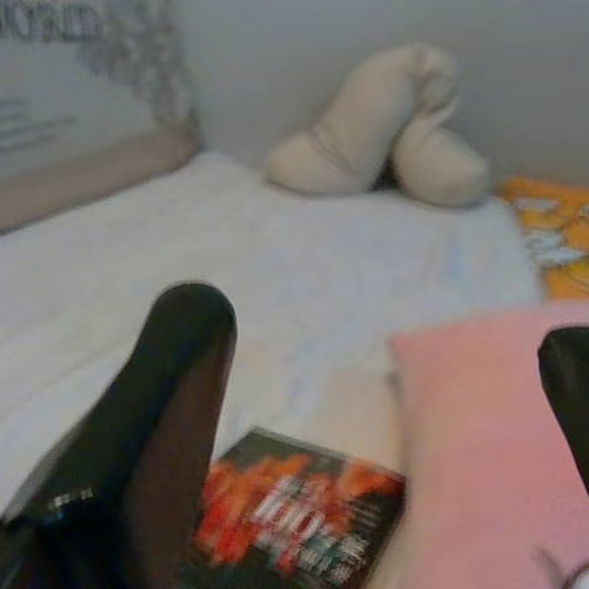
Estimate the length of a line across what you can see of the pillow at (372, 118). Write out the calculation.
True span ≈ 37.7 cm
Opposite edges: (299, 192), (441, 51)
Span in the image = √((441 − 299)² + (192 − 51)²) = 200 px
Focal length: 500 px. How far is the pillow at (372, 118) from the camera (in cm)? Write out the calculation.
Depth = focal length × true span / span in the image = 500 × 37.7 / 200 = 94.2 cm
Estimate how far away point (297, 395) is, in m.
0.443
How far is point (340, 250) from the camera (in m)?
0.751
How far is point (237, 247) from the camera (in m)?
0.736
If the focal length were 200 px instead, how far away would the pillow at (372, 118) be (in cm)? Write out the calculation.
Depth = focal length × true span / span in the image = 200 × 37.7 / 200 = 37.7 cm
